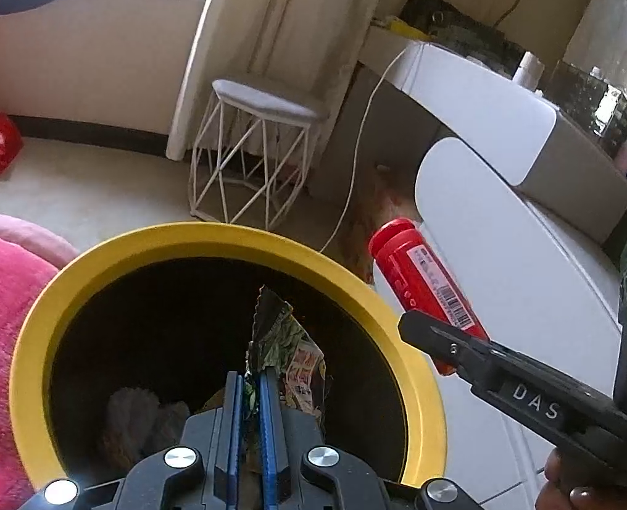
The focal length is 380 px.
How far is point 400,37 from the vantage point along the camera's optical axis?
2.977ft

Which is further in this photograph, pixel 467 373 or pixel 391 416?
pixel 391 416

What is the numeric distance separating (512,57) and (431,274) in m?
1.181

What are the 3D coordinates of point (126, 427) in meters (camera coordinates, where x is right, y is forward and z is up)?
(-0.164, 0.283, -0.154)

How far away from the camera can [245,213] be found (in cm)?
121.1

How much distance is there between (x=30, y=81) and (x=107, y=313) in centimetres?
141.3

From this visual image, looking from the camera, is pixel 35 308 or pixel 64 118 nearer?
pixel 35 308

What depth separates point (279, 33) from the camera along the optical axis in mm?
1086

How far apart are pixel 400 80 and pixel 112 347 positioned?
0.901 metres

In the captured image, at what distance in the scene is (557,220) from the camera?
19.87 inches

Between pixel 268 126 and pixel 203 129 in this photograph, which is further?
pixel 268 126

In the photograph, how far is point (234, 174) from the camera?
4.546 feet

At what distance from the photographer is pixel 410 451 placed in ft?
0.718

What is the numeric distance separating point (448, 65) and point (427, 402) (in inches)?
27.53

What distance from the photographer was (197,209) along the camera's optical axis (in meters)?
1.169

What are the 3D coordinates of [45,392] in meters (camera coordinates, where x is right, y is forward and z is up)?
(-0.134, 0.148, -0.068)

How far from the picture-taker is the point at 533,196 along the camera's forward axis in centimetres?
50.4
